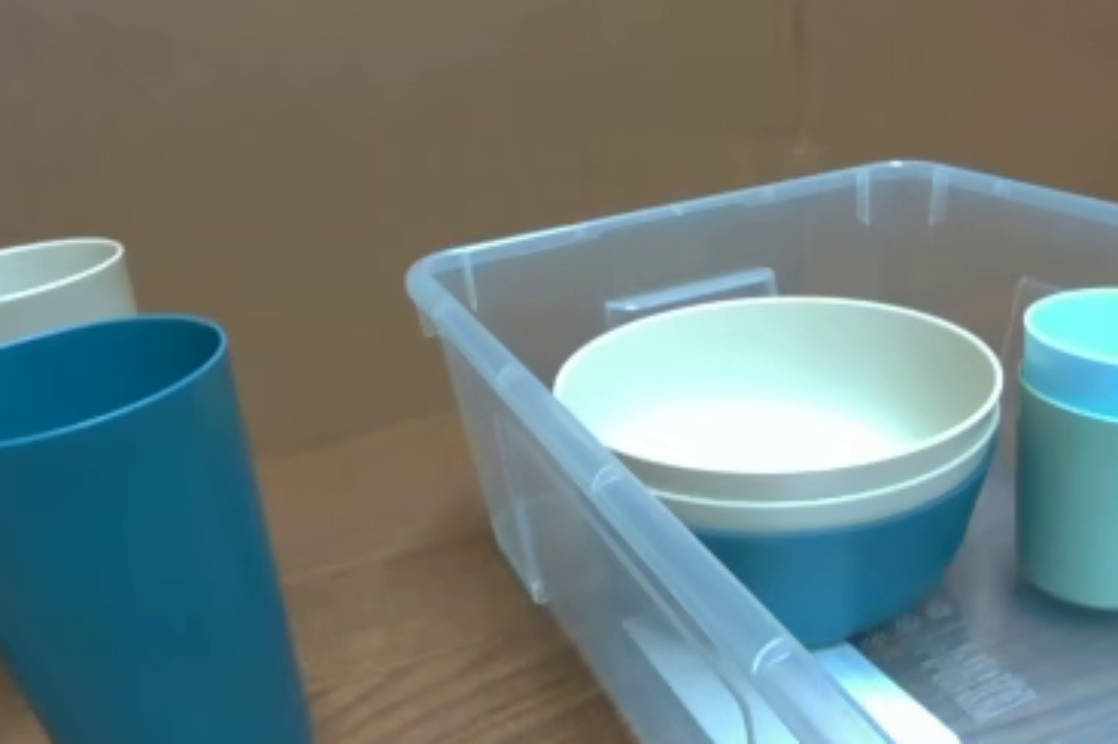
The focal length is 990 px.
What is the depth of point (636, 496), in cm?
24.0
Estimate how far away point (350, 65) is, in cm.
52.7
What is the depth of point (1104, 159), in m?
0.724
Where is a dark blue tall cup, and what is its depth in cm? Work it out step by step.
Location: (101, 602)
Edges: (2, 657), (260, 503)
Apparent span = √((260 - 2)² + (657 - 503)²) = 300 px
Physical span ≈ 7.8 cm
Depth = focal length · physical span / apparent span = 990 · 7.8 / 300 = 25.7 cm
